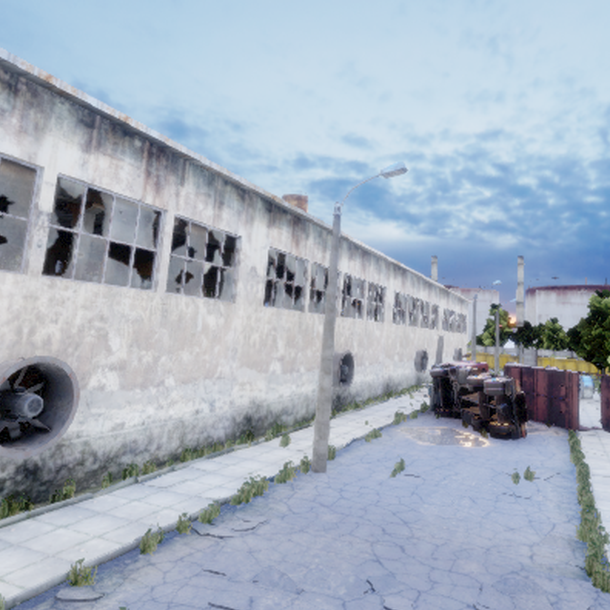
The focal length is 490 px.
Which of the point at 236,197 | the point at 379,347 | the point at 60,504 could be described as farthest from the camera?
the point at 379,347

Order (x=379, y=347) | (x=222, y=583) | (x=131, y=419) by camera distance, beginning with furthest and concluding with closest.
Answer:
(x=379, y=347), (x=131, y=419), (x=222, y=583)

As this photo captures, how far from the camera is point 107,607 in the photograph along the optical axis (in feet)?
28.5

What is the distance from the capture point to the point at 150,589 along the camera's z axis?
9.25 meters

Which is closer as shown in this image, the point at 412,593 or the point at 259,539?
the point at 412,593

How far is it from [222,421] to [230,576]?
390 inches

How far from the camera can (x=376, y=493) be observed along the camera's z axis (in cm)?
1457

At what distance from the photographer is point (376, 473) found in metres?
16.6

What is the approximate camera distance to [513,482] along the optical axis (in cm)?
1583

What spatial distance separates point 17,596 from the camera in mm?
8754

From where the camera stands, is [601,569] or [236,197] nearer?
[601,569]

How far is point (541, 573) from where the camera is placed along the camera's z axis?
32.3ft

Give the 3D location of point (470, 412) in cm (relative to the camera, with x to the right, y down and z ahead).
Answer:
(905, 574, 2635)

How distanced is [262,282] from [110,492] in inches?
384

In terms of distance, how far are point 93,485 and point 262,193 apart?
37.9 ft

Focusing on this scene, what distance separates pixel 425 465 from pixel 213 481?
739 cm

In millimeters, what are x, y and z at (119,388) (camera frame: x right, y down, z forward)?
(-5159, 2309, 15094)

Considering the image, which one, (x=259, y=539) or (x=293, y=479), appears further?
(x=293, y=479)

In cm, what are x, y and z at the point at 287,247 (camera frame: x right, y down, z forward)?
(-71, -273, 2290)

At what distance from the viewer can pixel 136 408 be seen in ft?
51.5

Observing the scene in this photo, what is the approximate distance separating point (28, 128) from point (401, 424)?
2066 centimetres

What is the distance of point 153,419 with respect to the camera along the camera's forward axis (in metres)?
16.3

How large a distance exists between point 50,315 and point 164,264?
3958 mm
